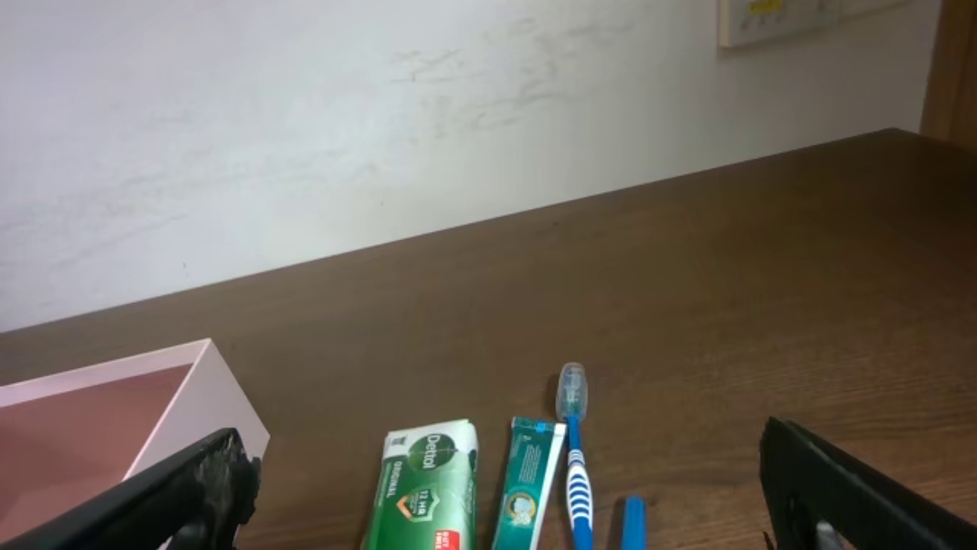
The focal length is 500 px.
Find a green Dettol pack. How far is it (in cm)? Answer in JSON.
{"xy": [422, 520], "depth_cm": 24.2}
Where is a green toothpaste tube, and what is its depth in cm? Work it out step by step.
Pixel: (535, 448)
Opposite edges: (504, 482), (550, 490)
Apparent size = √((550 − 504)² + (490 − 482)²) = 47 px
Actual size ≈ 2.5 cm
Distance from the camera = focal length × actual size ÷ apparent size = 500 × 2.5 ÷ 47 = 26.6 cm
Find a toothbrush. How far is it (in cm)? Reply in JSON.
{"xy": [571, 391], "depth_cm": 31.1}
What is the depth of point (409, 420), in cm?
34.8
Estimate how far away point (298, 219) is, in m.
0.608
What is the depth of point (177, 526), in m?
0.068
